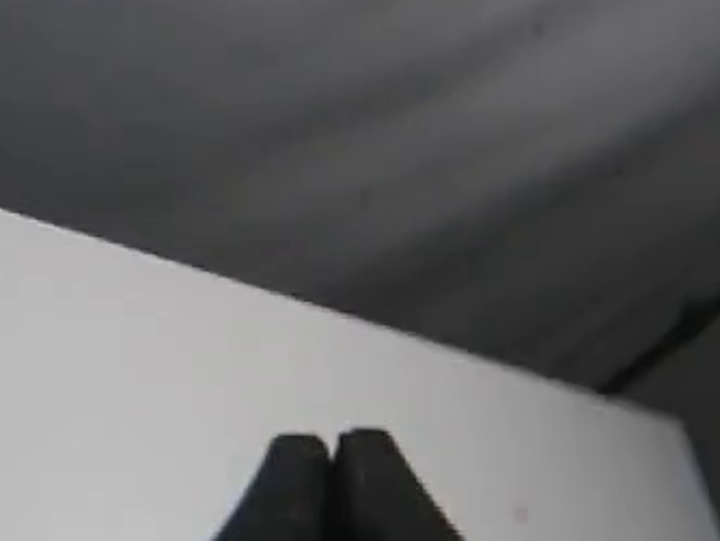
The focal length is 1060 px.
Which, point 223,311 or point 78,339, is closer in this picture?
point 78,339

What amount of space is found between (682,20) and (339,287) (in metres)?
0.495

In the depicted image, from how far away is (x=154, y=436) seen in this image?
2.057 feet

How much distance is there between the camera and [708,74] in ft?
3.667

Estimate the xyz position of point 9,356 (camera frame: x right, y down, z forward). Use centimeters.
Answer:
(-19.7, 4.9, 59.3)

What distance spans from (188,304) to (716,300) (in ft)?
3.482

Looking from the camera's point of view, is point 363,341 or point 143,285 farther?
point 363,341

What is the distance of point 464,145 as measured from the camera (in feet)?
3.662

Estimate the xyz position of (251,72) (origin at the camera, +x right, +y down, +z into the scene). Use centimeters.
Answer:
(-10.0, -18.2, 96.8)

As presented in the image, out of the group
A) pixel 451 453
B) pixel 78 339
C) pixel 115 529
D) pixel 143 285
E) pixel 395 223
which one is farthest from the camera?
pixel 395 223

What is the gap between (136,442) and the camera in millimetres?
617

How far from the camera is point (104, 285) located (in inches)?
26.37

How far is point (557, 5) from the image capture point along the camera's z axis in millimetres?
985

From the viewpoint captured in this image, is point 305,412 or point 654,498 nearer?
point 305,412

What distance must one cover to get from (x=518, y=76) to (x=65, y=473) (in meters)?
0.646

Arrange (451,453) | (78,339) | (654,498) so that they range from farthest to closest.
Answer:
(654,498) > (451,453) > (78,339)

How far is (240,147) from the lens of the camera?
104.8 cm

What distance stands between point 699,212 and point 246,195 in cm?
58.9

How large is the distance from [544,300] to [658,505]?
20.36 inches

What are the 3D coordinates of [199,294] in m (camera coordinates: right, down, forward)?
(-0.110, 0.016, 0.722)

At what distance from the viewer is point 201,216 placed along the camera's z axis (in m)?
1.122

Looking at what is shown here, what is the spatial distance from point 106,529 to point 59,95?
19.15 inches

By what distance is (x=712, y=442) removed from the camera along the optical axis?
1.705 metres
